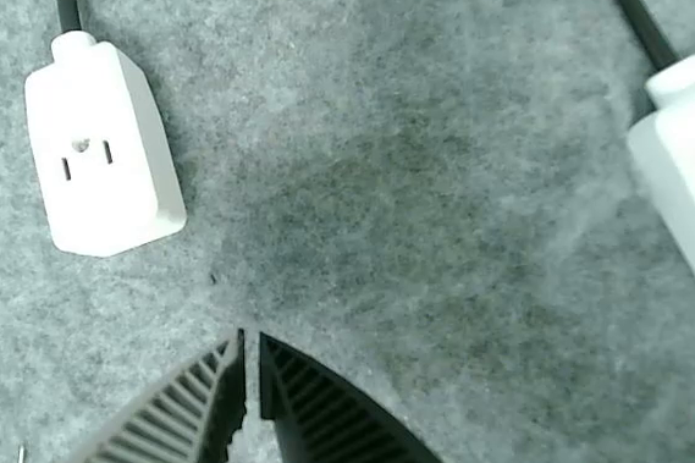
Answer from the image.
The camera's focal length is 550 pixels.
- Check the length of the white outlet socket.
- 5.8cm
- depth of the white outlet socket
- 13.3cm
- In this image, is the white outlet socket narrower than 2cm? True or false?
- false
